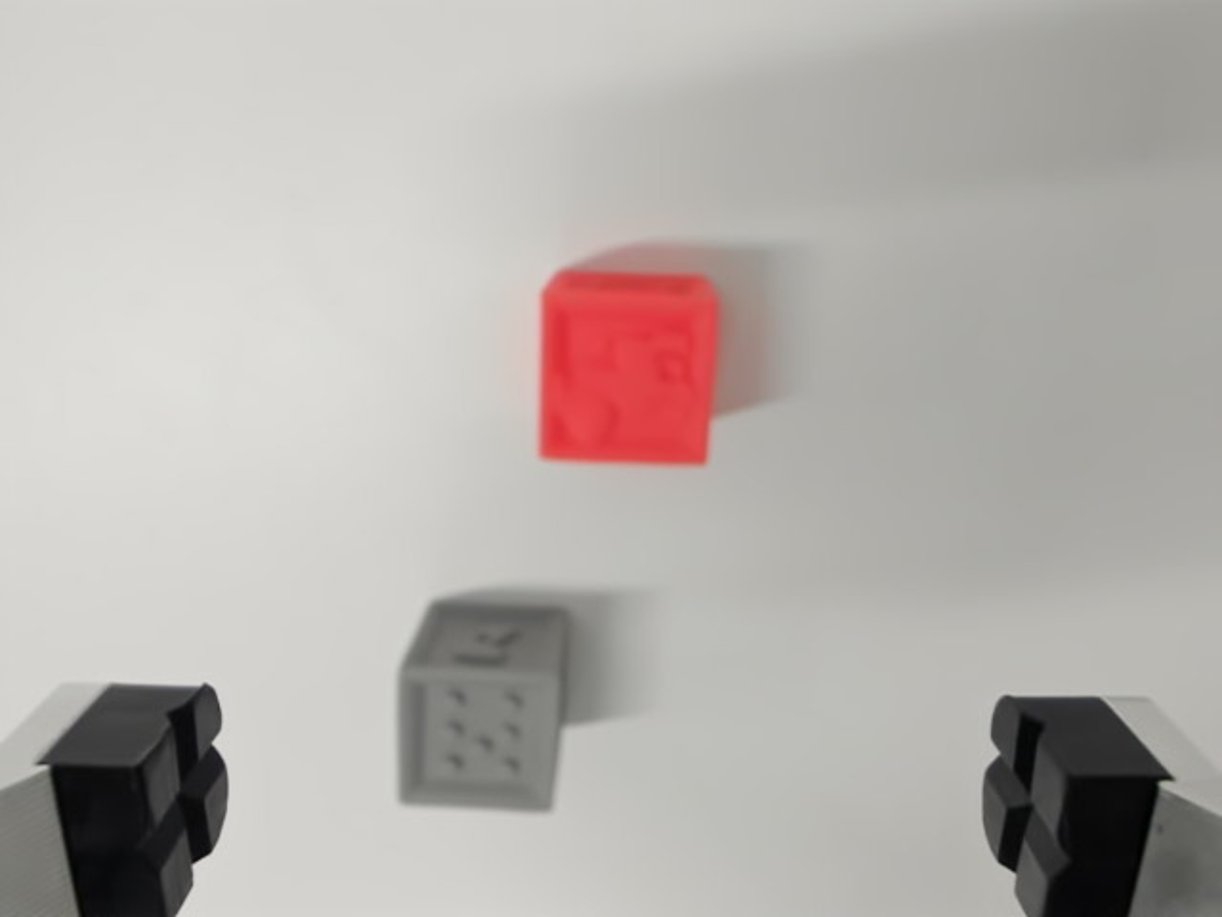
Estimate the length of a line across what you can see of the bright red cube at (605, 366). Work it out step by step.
Actual size ≈ 5.3 cm
Endpoints: (543, 365), (713, 369)
Apparent size = sqrt((713 - 543)^2 + (369 - 365)^2) = 170 px
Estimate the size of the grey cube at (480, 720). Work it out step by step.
Actual size ≈ 7.4 cm
Endpoints: (476, 804), (486, 604)
Apparent size = sqrt((486 - 476)^2 + (804 - 604)^2) = 200 px
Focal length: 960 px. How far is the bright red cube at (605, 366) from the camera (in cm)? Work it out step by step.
Depth = focal length * actual size / apparent size = 960 * 5.3 / 170 = 29.9 cm
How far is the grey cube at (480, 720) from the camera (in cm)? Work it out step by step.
Depth = focal length * actual size / apparent size = 960 * 7.4 / 200 = 35.5 cm
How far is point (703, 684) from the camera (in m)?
0.39
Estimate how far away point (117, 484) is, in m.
0.36
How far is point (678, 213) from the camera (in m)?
0.34
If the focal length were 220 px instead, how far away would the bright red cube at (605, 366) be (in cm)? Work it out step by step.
Depth = focal length * actual size / apparent size = 220 * 5.3 / 170 = 6.9 cm
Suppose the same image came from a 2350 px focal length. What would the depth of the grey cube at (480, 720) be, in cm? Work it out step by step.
Depth = focal length * actual size / apparent size = 2350 * 7.4 / 200 = 87.0 cm
